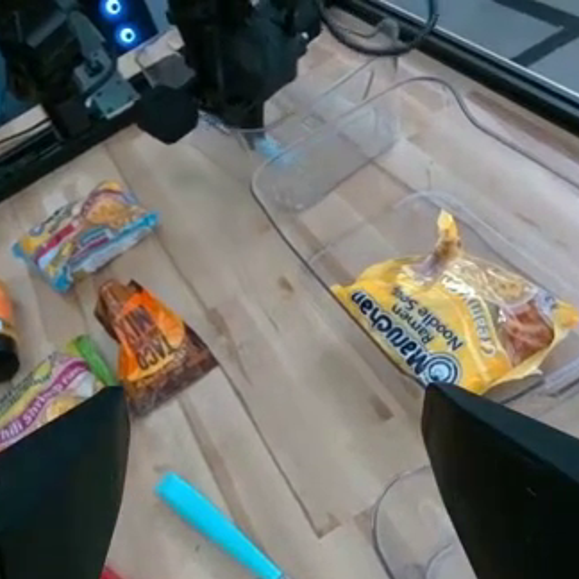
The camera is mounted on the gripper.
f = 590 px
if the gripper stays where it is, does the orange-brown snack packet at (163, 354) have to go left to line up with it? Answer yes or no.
no
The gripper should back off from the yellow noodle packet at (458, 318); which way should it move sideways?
left
